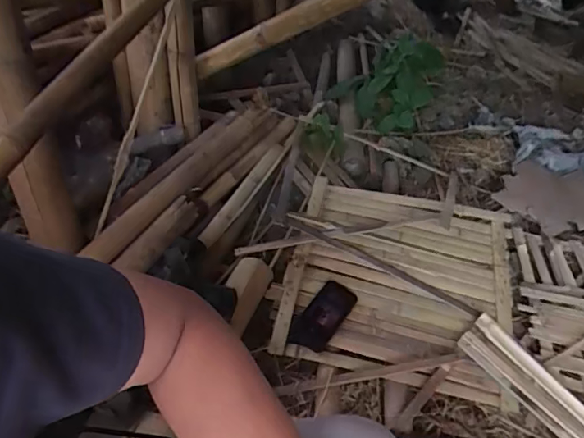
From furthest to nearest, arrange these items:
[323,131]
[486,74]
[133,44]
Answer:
[486,74] > [323,131] > [133,44]

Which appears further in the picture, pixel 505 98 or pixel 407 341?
pixel 505 98

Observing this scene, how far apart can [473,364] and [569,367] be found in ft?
0.773

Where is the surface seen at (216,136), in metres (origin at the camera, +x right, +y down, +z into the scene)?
(-0.214, -0.232, 1.367)

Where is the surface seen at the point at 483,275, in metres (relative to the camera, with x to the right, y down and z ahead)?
(0.448, 0.131, 1.134)

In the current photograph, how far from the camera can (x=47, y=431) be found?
2.610 ft

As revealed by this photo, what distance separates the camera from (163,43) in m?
1.252

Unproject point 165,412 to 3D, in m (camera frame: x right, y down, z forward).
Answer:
(-0.092, 0.141, 0.352)

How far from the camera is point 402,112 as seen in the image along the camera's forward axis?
4.995ft

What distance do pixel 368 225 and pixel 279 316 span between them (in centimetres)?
31.2

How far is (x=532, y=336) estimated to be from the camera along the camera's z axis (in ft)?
3.631

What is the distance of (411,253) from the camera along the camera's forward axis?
3.804ft

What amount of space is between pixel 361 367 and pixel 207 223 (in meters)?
0.476

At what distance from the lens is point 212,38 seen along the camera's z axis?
1.673 m

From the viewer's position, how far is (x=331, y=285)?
1091 mm

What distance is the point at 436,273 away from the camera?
114.1cm

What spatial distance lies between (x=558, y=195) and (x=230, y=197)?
107.1 centimetres

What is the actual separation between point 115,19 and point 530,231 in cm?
128.9

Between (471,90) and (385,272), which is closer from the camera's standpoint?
(385,272)

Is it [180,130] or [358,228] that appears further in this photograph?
[180,130]

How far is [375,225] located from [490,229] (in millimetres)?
304

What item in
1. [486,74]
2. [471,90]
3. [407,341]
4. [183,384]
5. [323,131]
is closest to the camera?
[183,384]

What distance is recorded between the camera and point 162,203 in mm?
1166
